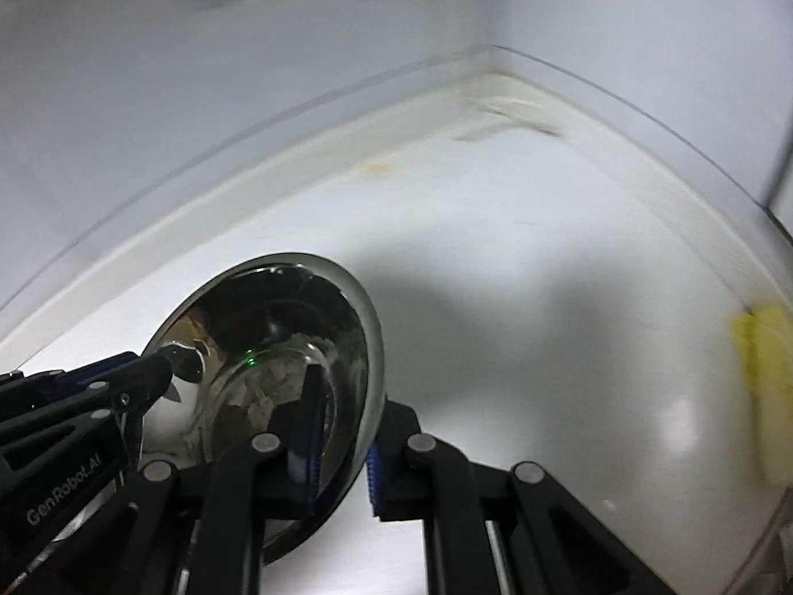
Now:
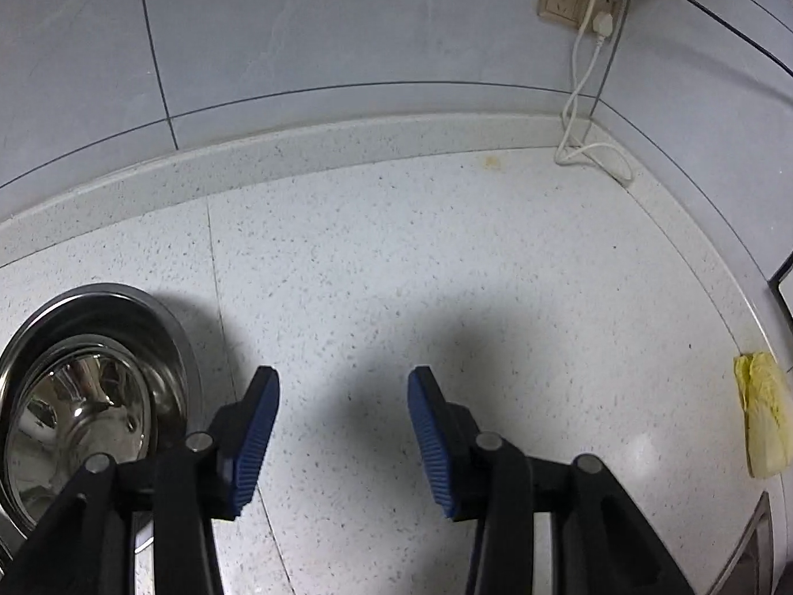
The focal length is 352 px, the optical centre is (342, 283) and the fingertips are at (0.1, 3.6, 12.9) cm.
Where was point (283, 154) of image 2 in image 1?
[170, 239]
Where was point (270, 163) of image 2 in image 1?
[164, 249]
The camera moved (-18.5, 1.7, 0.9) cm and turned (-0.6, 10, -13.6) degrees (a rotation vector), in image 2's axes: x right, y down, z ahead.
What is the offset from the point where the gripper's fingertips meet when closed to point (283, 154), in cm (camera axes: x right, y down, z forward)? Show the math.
Same point in image 1: (170, 239)
Lens distortion: too large to triangulate
Depth by eye ≈ 33.0 cm
Right of the camera ≈ -5.9 cm
Down from the camera ≈ -12.8 cm
Offset = (right, down, depth) - fingertips = (-5.9, -12.8, 33.0) - (0.1, 3.6, 12.9) = (-6.0, -16.4, 20.1) cm
Would the fingertips close on that exact spot? no
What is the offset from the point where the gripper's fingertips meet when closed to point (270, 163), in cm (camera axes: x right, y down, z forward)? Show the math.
Same point in image 1: (164, 249)
Lens distortion: too large to triangulate
Depth by eye ≈ 33.2 cm
Right of the camera ≈ -7.3 cm
Down from the camera ≈ -12.0 cm
Offset = (right, down, depth) - fingertips = (-7.3, -12.0, 33.2) - (0.1, 3.6, 12.9) = (-7.4, -15.6, 20.3) cm
Would the fingertips close on that exact spot? no
